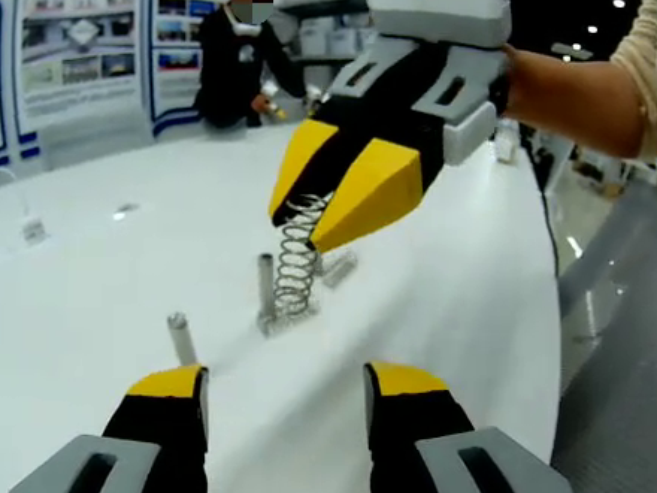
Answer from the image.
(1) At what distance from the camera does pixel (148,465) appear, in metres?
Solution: It's about 0.048 metres away.
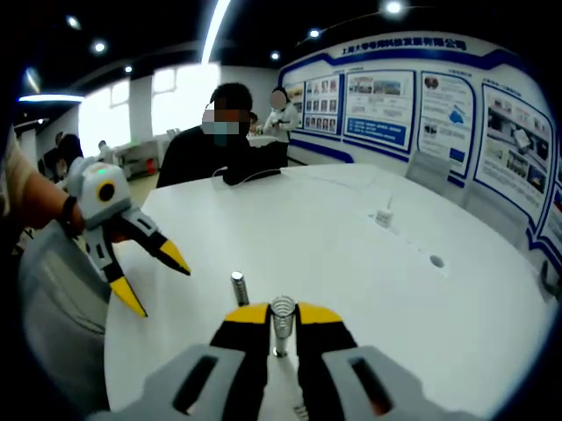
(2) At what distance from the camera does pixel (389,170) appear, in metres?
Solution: It's about 2.040 metres away.
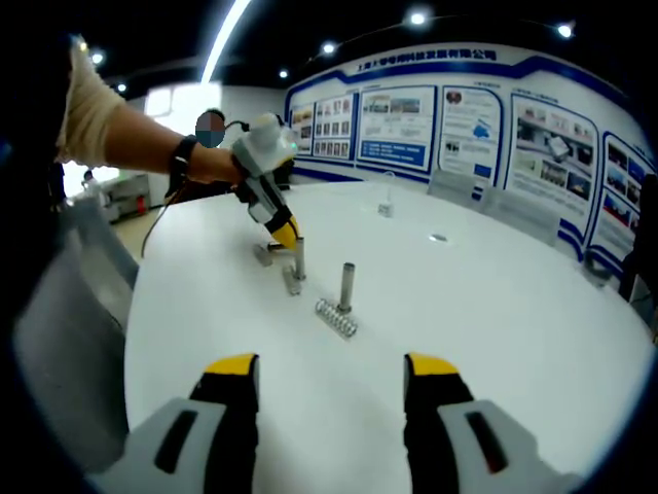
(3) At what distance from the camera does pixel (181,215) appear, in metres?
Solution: It's about 0.519 metres away.
